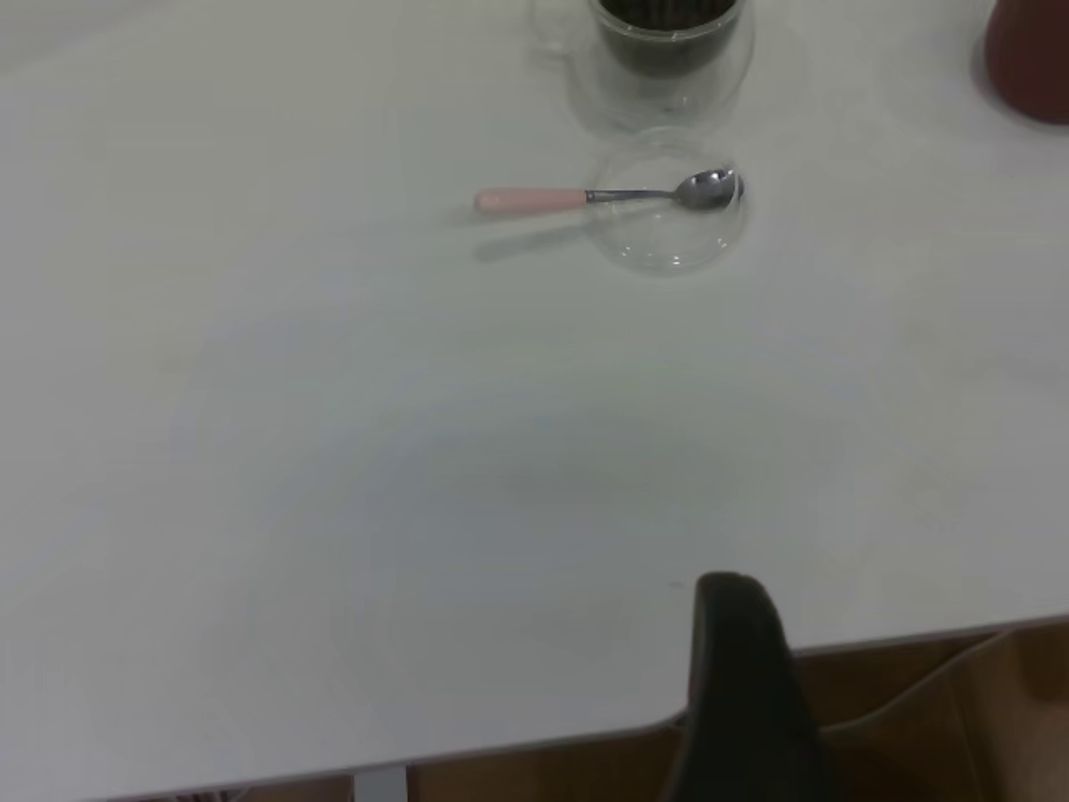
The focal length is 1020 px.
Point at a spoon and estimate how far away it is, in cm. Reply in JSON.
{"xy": [707, 191], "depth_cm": 55.0}
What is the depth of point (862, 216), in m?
0.545
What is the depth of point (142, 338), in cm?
54.1
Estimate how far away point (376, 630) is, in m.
0.463
